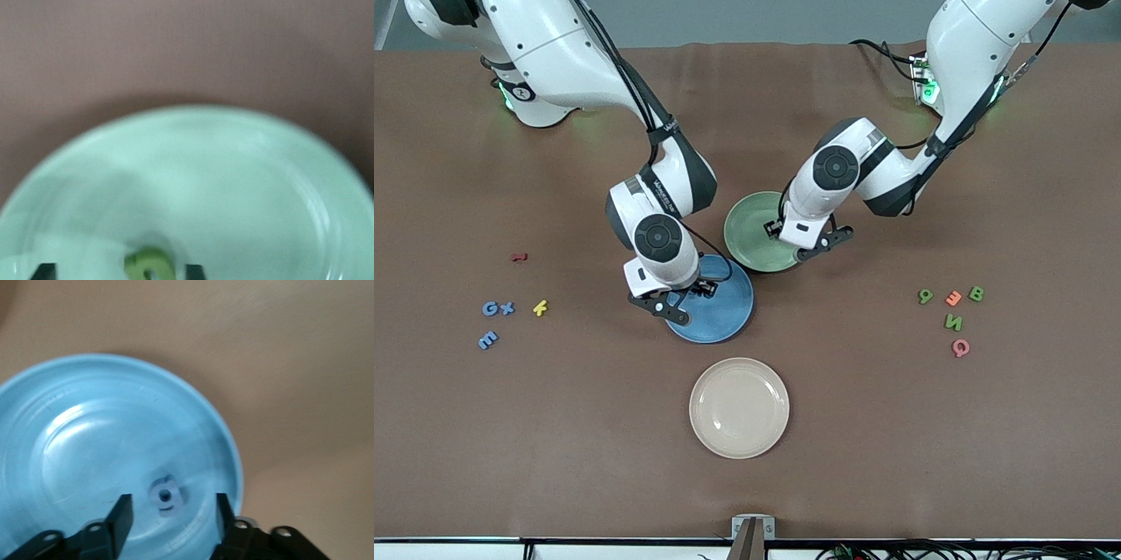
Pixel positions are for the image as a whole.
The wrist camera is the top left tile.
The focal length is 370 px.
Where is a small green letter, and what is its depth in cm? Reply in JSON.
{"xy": [149, 270], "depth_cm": 20.0}
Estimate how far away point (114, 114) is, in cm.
17.2
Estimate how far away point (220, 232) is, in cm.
19.2
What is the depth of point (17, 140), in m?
0.17
